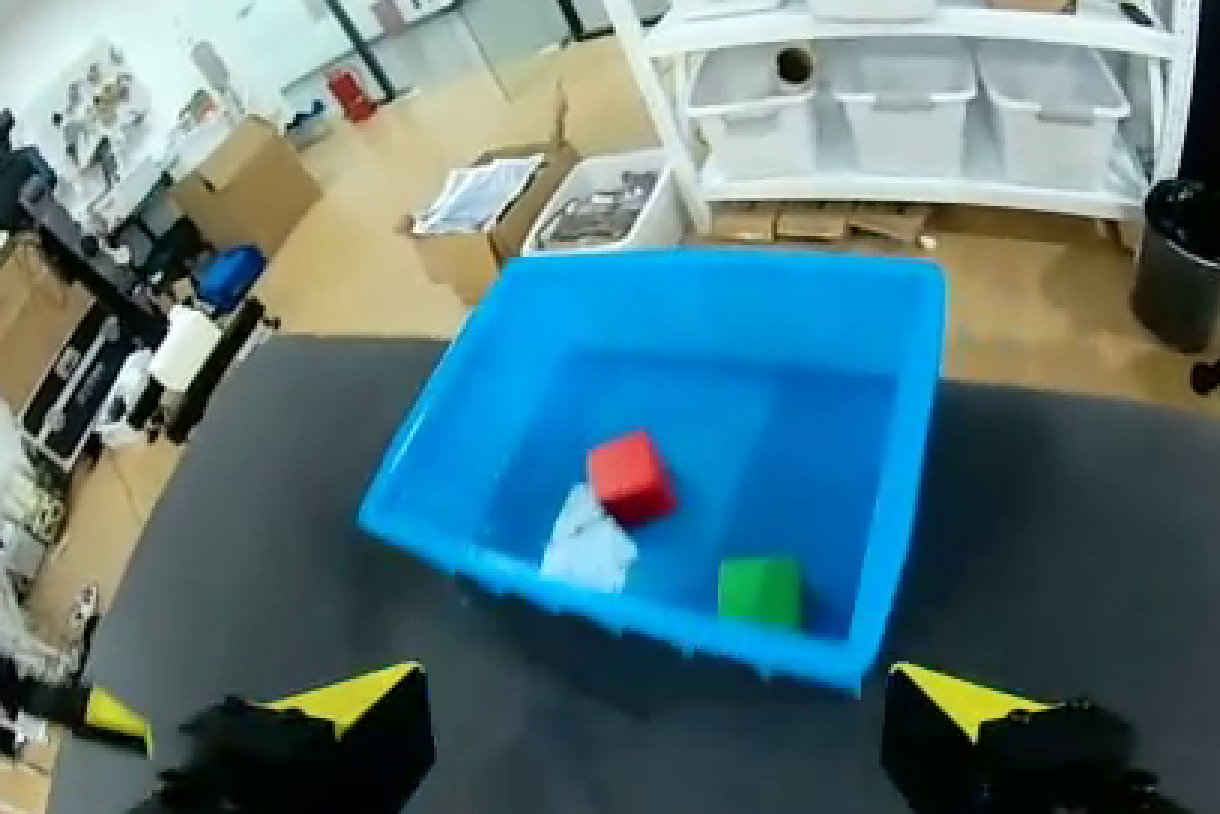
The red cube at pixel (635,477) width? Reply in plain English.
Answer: It measures about 1.3 inches.
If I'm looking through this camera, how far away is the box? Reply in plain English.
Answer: Roughly 12.3 inches from the viewpoint.
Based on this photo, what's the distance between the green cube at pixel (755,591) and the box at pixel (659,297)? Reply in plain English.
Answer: 6.0 inches or so.
